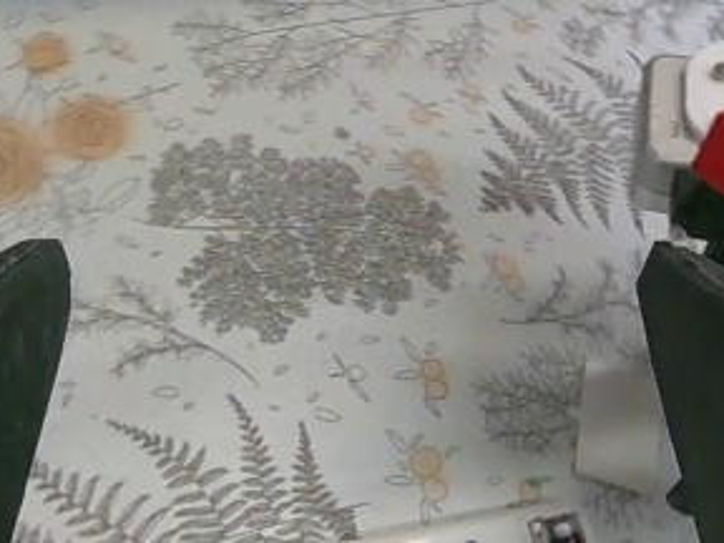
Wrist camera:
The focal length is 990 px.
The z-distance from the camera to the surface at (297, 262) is 0.39 m.
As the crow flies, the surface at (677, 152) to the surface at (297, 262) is 0.18 m.
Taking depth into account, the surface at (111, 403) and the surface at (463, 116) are 0.21 m apart.
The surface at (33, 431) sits 0.14 m from the camera.
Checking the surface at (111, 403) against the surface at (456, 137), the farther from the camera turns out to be the surface at (456, 137).
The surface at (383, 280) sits 0.40 m from the camera.
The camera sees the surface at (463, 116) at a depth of 0.45 m.
